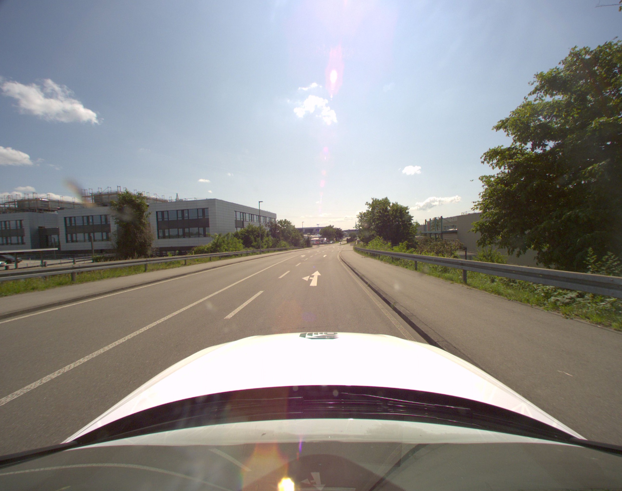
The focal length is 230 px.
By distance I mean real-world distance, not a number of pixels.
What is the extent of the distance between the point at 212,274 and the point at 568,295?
12854 millimetres

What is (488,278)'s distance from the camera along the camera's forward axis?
7.52m

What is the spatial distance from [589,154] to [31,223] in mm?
101499

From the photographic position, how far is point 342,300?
626 cm

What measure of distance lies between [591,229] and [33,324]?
12647 mm

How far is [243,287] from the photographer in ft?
27.0

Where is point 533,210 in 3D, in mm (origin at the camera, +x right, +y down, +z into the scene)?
(6941, -1071, 7415)

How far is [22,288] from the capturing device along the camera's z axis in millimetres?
7862

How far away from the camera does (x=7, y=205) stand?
69.4 m

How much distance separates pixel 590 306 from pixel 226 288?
899cm

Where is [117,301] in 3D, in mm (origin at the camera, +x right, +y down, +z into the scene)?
(-5487, 1585, 6449)

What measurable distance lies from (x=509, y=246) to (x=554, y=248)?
1.58 m

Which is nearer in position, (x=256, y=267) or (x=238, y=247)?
(x=256, y=267)

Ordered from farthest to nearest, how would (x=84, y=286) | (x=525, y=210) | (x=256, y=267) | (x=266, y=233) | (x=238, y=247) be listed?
(x=266, y=233), (x=238, y=247), (x=256, y=267), (x=84, y=286), (x=525, y=210)

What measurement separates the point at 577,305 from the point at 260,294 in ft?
23.1

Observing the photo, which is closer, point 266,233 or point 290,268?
point 290,268

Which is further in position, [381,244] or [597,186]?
[381,244]

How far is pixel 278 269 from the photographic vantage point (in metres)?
14.5

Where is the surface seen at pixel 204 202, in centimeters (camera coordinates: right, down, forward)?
(-2550, -940, 5350)

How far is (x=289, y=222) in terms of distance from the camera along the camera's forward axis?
63.8 metres

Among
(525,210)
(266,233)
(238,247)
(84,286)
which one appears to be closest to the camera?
(525,210)

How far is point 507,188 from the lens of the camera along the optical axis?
293 inches

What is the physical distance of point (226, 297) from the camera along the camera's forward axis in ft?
22.1
